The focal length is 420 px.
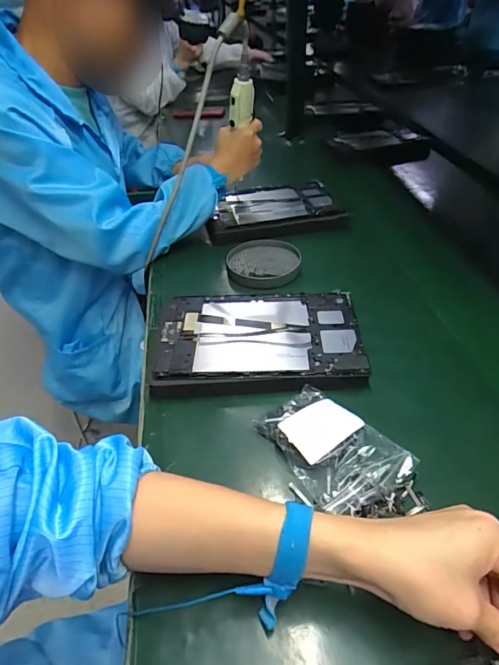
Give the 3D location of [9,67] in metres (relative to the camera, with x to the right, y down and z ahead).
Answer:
(-0.345, -0.382, 0.610)

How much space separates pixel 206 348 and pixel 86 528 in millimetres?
273

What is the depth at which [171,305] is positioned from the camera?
56.4 centimetres

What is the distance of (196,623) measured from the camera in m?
0.315

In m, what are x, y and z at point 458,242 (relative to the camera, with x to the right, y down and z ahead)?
(0.722, -0.311, 1.465)

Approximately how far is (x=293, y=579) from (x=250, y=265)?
46.7cm

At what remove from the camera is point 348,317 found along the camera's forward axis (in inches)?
21.45

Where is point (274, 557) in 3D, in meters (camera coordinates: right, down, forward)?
(0.016, 0.151, 0.284)

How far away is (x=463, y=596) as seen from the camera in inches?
9.74

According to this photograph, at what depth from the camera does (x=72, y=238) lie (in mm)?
648

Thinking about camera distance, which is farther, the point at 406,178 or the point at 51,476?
the point at 406,178

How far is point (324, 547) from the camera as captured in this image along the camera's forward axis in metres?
0.271

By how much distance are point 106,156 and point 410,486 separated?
0.699 metres

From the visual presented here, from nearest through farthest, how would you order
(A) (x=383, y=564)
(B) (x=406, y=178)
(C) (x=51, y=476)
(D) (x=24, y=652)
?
(A) (x=383, y=564) < (C) (x=51, y=476) < (D) (x=24, y=652) < (B) (x=406, y=178)

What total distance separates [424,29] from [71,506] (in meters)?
2.253

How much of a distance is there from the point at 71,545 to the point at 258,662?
0.157 m

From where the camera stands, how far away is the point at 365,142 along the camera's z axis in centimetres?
112.7

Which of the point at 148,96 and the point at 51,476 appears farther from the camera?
the point at 148,96

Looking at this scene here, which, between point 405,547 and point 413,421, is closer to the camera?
point 405,547

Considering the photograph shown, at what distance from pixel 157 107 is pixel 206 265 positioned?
1.087m

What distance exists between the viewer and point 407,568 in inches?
9.95

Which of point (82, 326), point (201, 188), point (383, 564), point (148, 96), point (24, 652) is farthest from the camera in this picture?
point (148, 96)

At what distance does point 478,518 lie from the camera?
10.75 inches
